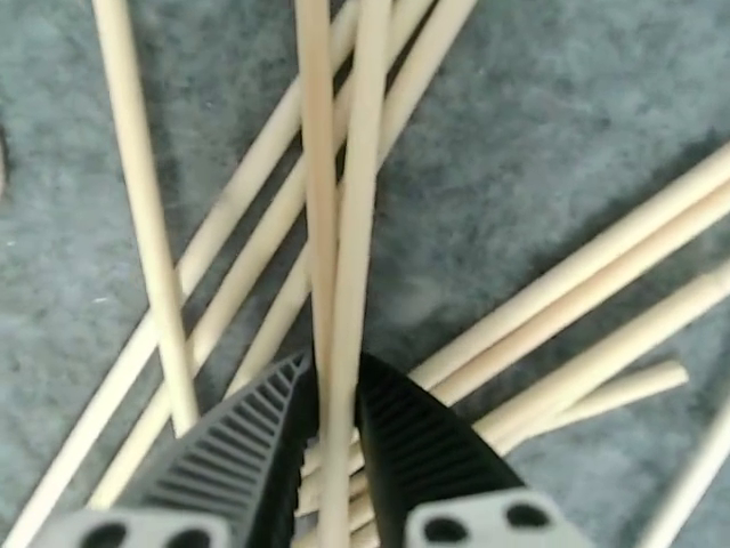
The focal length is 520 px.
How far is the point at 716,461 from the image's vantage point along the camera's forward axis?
13.0cm

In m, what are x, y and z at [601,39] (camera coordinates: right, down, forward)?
(0.048, -0.044, 0.101)

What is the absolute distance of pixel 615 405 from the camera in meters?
0.125

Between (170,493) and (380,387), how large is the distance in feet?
0.148

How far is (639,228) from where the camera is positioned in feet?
0.357

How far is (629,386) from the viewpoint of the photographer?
12.3 centimetres

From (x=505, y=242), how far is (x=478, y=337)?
0.074 feet

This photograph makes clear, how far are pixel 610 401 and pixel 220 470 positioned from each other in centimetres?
9.2

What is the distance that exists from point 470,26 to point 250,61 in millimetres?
44

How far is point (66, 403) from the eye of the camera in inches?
5.26

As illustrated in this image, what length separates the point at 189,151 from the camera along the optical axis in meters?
0.111

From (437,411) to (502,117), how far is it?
61 mm

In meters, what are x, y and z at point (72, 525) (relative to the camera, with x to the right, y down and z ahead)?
(-0.039, 0.036, 0.072)

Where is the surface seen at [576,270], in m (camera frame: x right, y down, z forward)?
(0.048, 0.000, 0.113)

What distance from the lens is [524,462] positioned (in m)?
0.135

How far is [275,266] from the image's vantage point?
118 millimetres

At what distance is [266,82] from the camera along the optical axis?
0.105 m

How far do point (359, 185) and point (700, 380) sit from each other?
0.096 m
